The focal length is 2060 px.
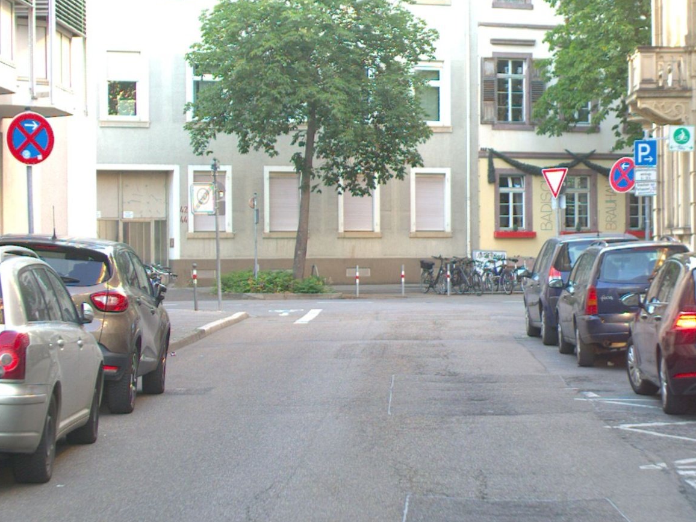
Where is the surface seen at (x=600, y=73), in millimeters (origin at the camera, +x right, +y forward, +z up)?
(7539, 61548, 5574)

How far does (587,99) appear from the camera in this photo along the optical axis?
6456 cm

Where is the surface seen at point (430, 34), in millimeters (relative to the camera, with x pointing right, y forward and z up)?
(2405, 60591, 6619)

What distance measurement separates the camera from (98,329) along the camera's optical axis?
15.4m

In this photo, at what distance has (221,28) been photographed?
65.4 meters

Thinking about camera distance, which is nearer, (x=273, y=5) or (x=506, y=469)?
(x=506, y=469)

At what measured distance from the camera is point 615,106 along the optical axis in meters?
65.0

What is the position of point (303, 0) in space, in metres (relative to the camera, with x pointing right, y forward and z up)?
(-1.31, 61.21, 7.65)

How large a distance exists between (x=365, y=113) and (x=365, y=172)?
17.6ft

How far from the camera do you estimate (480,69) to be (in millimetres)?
68479

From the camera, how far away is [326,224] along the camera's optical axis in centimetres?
6049

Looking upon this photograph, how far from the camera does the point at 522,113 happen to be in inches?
2751

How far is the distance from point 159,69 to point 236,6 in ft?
10.6

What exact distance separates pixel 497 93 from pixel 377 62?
8.63 meters

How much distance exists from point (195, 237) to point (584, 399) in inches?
1823

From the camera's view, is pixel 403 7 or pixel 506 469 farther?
pixel 403 7

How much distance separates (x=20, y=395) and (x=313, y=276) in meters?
47.8

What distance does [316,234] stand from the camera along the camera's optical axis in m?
66.4

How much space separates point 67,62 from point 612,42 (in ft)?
122

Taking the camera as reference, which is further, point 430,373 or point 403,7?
point 403,7

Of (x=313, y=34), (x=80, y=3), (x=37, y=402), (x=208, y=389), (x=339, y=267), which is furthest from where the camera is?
(x=339, y=267)

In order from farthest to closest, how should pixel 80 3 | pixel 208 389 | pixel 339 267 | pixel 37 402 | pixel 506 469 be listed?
1. pixel 339 267
2. pixel 80 3
3. pixel 208 389
4. pixel 506 469
5. pixel 37 402

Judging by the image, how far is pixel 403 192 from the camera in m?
67.5
